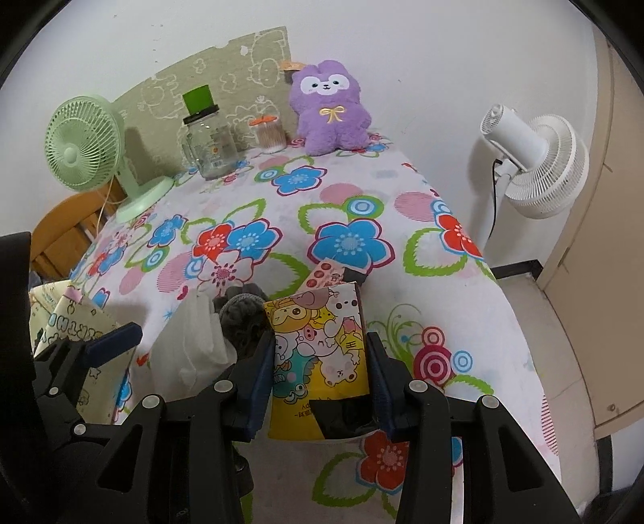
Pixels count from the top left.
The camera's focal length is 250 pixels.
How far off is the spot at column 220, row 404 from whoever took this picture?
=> 6.7 cm
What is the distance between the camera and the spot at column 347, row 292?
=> 12.0 cm
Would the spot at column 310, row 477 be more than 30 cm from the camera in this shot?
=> no
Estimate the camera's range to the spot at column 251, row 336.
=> 14.8 cm
